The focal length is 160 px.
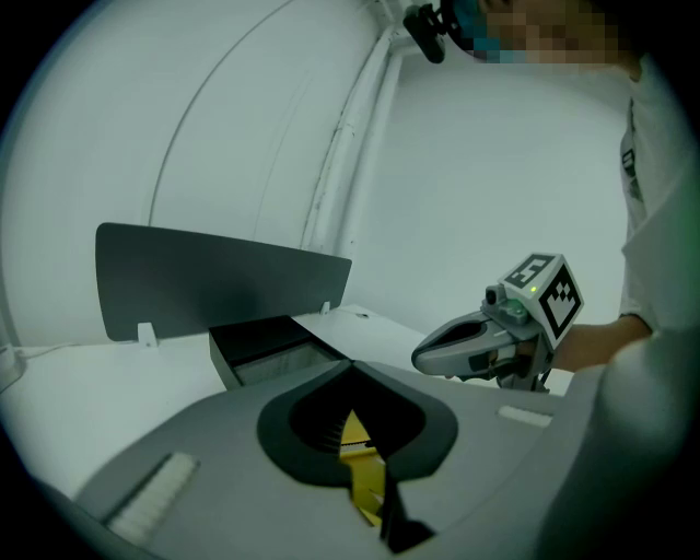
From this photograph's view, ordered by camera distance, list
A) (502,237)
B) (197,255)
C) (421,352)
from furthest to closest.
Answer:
(502,237), (197,255), (421,352)

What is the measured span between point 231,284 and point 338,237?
1.809 ft

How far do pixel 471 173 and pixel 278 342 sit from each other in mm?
1081

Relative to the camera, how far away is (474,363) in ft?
0.41

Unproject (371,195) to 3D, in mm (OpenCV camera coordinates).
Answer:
(119, -496, 903)

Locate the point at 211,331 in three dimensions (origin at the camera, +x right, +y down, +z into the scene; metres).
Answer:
(-0.268, 0.101, 0.254)

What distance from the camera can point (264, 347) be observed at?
0.28 m

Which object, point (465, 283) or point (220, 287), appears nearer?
point (220, 287)

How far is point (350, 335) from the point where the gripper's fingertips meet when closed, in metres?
0.50

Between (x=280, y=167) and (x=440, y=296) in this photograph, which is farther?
(x=440, y=296)

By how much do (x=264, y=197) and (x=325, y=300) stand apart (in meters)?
0.46

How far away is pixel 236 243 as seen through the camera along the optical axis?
335 mm

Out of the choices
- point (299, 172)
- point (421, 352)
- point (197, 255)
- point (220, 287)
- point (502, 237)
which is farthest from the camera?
point (502, 237)

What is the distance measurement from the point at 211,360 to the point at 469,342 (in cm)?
45.1

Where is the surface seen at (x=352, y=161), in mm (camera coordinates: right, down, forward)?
(8, -612, 747)

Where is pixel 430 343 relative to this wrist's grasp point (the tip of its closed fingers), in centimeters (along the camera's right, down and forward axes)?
(8.6, 2.3, 6.7)

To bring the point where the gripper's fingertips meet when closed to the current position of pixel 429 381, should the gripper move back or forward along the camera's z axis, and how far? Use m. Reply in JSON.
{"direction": "back", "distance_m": 0.043}

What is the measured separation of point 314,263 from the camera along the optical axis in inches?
22.29

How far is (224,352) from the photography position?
0.22 meters

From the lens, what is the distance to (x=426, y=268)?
783mm

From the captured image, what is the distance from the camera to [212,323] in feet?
1.11

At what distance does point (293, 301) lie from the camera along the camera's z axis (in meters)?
0.55

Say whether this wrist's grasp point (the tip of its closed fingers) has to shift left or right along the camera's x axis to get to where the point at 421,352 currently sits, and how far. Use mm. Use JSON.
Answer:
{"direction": "right", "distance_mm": 69}

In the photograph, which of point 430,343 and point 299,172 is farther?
point 299,172

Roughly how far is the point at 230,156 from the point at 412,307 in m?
0.95

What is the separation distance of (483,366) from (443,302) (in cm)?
70.9

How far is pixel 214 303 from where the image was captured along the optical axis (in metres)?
0.33
